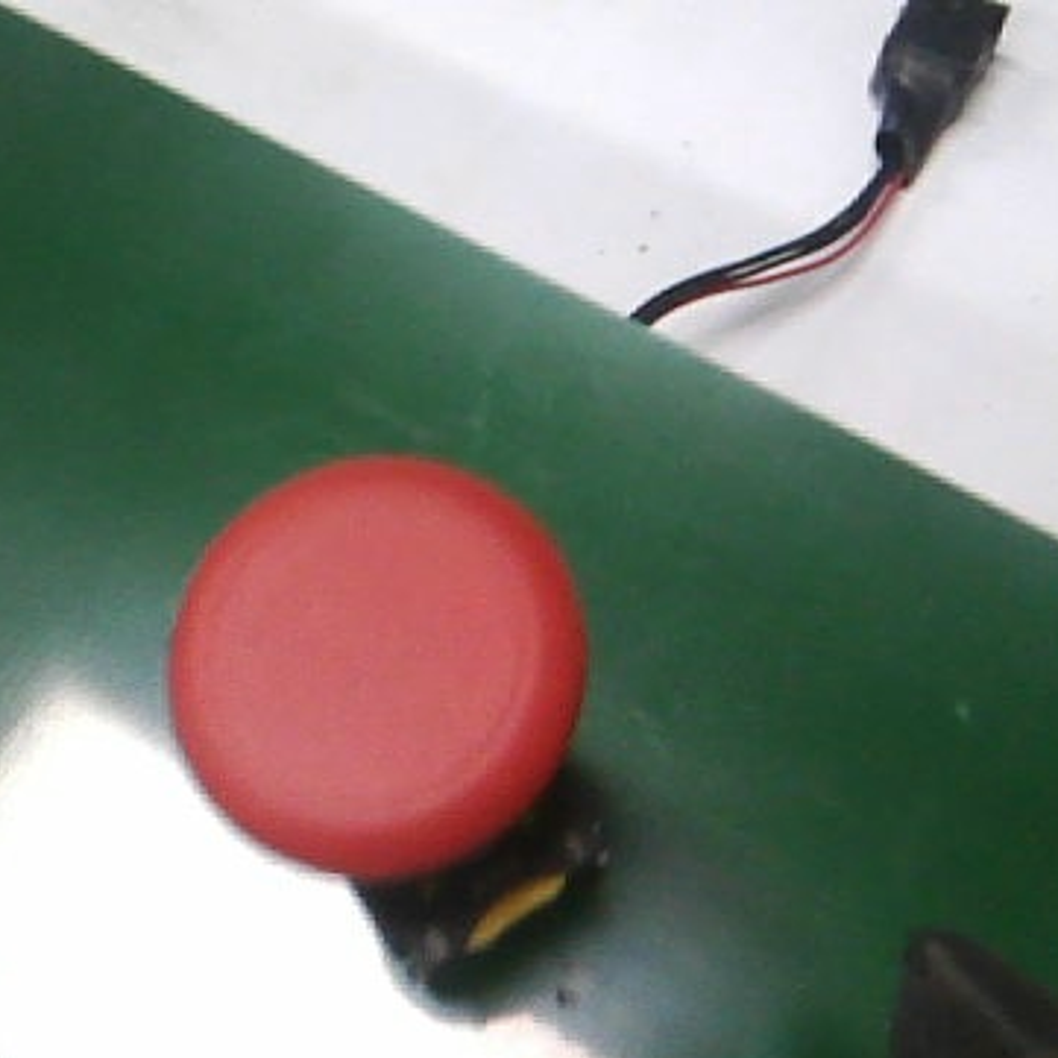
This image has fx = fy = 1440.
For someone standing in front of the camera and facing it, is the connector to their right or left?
Left
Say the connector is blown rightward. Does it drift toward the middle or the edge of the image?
The edge
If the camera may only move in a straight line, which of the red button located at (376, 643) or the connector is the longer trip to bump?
The connector
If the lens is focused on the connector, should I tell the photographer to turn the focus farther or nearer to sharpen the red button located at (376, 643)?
Nearer
